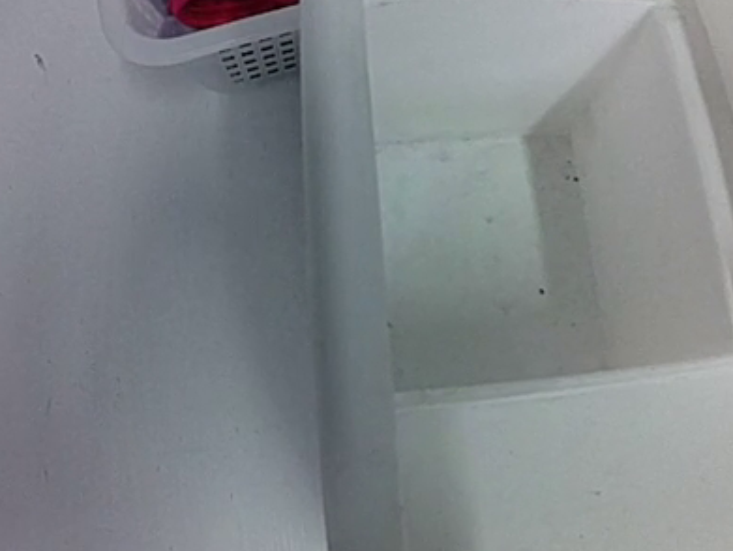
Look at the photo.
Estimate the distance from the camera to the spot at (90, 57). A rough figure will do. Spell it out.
Thirty-eight centimetres

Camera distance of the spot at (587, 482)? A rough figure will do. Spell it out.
Twelve centimetres

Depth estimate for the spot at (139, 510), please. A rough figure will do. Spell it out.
Thirty-two centimetres

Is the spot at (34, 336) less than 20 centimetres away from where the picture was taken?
No

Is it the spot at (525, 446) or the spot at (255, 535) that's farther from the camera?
The spot at (255, 535)

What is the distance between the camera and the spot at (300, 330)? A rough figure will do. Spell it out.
Thirty-four centimetres

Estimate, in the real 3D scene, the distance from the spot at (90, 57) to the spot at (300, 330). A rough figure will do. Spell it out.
Twenty-three centimetres

